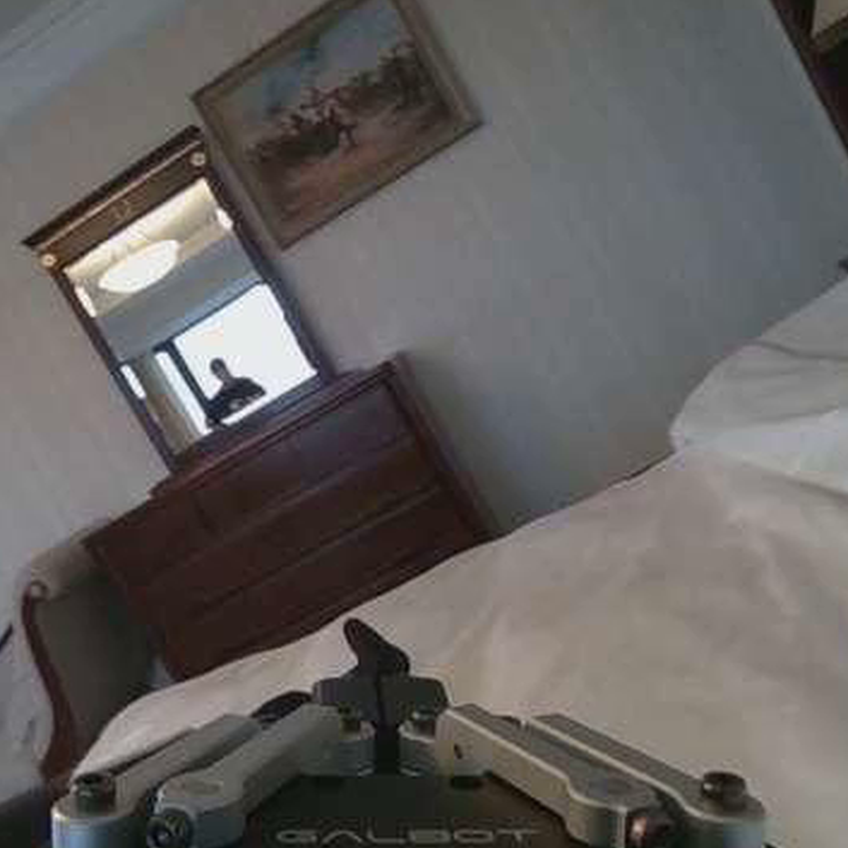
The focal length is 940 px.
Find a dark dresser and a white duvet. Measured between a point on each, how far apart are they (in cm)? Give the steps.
Dark dresser: at (335, 500), depth ≈ 295.4 cm
White duvet: at (844, 604), depth ≈ 67.1 cm
Difference in the image plane ≈ 34.6 cm
Depth difference = 295.4 - 67.1 = 228.3 cm
Distance = sqrt(difference in the image plane^2 + depth difference^2) = sqrt(34.6^2 + 228.3^2) = 230.9 cm
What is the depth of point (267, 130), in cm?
321.8
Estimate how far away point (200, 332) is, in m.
3.37
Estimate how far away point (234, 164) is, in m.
3.25
